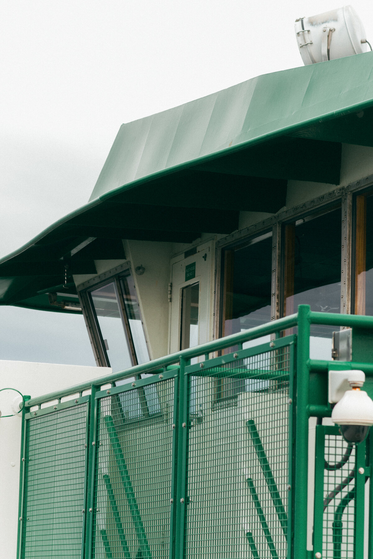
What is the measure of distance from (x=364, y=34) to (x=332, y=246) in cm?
201

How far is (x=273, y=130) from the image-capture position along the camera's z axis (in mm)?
10852

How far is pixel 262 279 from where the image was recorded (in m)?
15.7

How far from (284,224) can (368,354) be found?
788 centimetres

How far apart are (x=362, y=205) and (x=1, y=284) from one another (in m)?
12.4

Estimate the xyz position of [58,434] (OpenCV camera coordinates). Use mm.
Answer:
(-1131, 1379, 13125)

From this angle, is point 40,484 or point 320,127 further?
point 40,484

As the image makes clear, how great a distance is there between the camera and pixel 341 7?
45.5 feet

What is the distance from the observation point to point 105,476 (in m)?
11.1

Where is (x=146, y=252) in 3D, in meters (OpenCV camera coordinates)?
(-0.52, -0.35, 19.53)

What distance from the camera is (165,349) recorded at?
63.8 feet

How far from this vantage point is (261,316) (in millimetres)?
15836

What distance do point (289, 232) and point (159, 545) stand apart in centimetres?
611

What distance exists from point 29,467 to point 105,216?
3680 millimetres

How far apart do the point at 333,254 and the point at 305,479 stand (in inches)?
282

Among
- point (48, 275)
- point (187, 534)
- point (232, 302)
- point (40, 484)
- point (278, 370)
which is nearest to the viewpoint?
point (278, 370)

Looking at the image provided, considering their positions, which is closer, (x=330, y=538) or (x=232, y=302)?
(x=330, y=538)

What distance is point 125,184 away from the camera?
13.5 meters

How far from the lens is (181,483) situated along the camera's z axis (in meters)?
8.99

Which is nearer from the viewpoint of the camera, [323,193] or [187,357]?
[187,357]

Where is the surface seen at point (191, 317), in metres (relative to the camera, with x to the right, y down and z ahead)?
(0.06, 0.48, 18.59)

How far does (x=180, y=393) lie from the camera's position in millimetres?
9336

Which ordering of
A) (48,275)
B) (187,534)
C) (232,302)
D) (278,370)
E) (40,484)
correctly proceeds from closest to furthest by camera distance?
(278,370)
(187,534)
(40,484)
(232,302)
(48,275)
